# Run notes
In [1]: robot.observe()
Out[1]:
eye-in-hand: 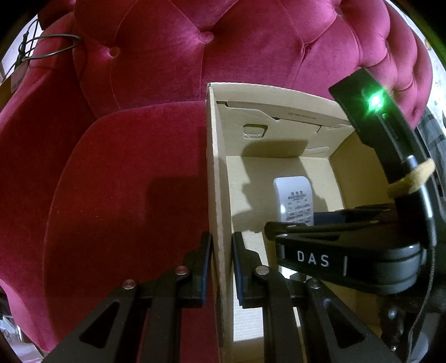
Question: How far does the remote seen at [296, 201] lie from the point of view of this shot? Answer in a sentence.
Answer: That's 6.3 inches.

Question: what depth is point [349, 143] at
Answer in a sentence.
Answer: It's roughly 7.8 inches from the lens.

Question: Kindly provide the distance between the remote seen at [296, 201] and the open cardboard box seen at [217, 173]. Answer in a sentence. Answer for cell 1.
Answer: I get 4.0 inches.

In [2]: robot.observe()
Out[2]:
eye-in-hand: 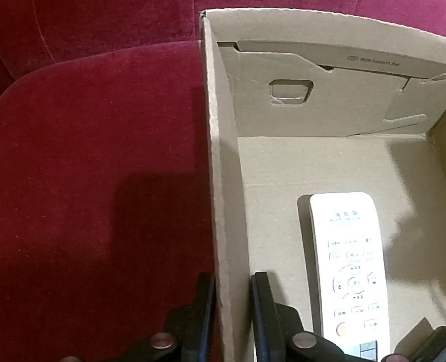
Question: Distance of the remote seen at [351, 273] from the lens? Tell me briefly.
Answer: Around 6.8 inches.

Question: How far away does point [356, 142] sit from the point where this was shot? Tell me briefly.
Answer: Roughly 9.5 inches.

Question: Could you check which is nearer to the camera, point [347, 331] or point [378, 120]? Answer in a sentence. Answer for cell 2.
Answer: The closer one is point [347, 331].

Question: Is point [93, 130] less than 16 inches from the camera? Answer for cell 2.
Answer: Yes

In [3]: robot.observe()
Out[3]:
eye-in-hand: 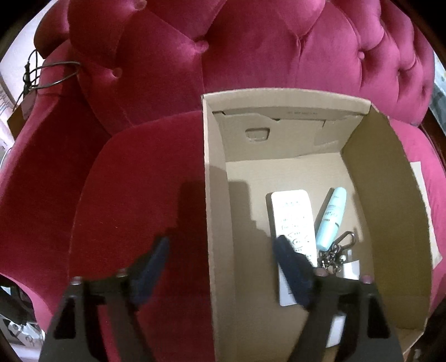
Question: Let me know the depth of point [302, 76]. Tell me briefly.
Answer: About 10.1 inches from the camera.

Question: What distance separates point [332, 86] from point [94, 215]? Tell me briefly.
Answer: Close to 21.2 inches.

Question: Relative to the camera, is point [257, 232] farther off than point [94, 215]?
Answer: No

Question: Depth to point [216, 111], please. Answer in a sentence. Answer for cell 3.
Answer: The camera is 6.4 inches from point [216, 111].

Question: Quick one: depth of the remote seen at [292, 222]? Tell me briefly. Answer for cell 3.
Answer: Looks like 7.0 inches.

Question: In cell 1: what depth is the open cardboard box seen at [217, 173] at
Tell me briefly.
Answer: Close to 4.0 inches.

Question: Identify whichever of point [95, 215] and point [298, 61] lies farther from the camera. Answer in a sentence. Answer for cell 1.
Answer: Point [298, 61] is the farther one.

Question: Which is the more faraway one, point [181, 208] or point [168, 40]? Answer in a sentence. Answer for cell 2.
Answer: Point [168, 40] is further.

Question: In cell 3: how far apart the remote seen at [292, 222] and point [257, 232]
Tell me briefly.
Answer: Looks like 1.8 inches.

